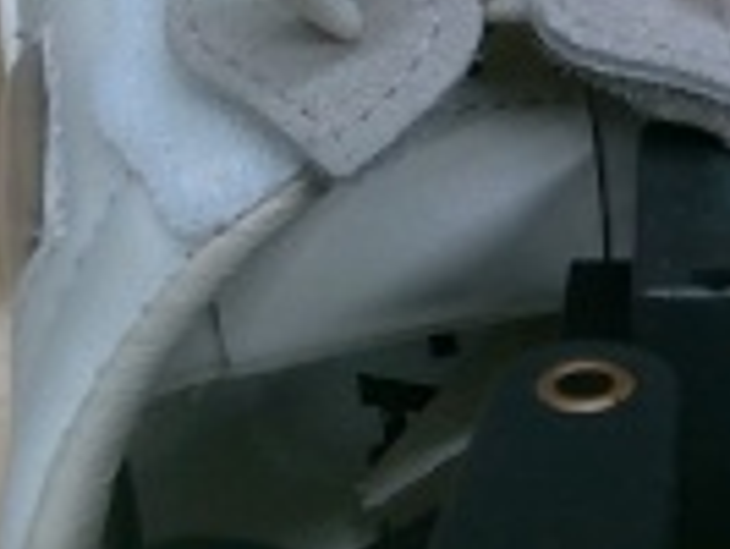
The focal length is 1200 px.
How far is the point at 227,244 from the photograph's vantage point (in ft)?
0.290

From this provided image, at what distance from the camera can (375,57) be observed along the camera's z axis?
88 mm

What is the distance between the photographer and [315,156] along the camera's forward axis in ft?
0.282

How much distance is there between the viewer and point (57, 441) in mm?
91

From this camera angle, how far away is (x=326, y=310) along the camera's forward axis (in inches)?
3.79
